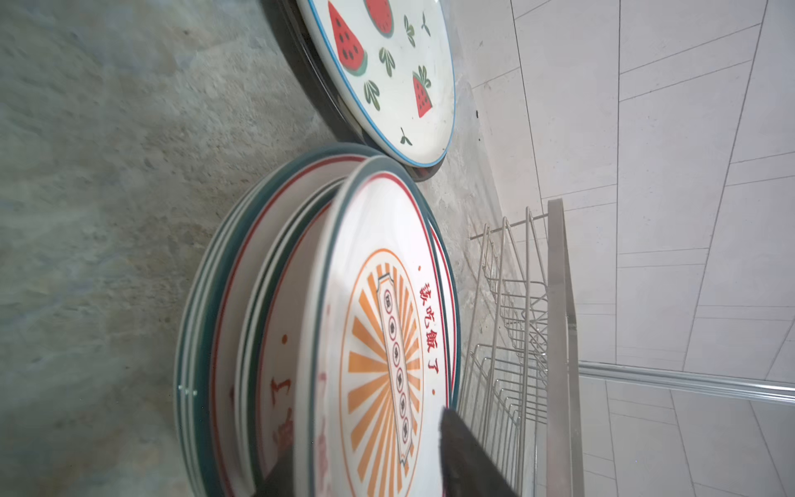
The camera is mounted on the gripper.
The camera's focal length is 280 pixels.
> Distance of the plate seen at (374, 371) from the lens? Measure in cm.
That's 13.3 cm.
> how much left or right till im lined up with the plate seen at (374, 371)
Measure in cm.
0.4 cm left, more or less.
